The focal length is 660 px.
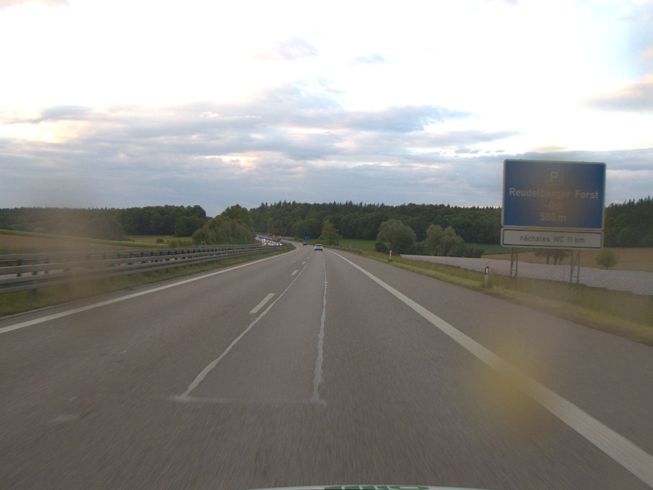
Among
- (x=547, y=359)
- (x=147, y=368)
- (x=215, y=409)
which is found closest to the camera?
(x=215, y=409)

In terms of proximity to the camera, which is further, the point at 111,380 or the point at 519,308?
the point at 519,308

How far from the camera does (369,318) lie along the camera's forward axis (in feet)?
44.5

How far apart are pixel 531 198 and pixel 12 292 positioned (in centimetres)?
1865

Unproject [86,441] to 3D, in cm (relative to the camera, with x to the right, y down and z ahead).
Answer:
(-186, 145, 516)

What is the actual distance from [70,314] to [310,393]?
8910 mm

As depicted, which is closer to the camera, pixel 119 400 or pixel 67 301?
pixel 119 400

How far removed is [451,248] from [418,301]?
903cm

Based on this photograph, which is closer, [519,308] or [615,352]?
[615,352]

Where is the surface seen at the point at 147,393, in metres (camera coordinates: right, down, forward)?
(-1.80, 1.43, 6.70)

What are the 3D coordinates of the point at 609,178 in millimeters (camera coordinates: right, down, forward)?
(10865, -2446, 25062)

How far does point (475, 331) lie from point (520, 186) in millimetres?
15163

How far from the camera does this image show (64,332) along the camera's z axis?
11059mm

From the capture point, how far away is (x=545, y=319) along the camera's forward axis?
13.7m

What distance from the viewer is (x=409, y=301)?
17.5 m

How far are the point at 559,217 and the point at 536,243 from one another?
136cm

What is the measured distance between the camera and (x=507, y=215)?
83.7 ft

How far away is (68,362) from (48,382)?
1.13 metres

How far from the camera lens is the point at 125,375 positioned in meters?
7.56

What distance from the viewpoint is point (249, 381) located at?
7300 mm

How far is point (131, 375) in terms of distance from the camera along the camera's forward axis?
7.61 metres

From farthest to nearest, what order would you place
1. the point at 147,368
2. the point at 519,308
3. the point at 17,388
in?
1. the point at 519,308
2. the point at 147,368
3. the point at 17,388

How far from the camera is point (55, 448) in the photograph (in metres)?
4.98
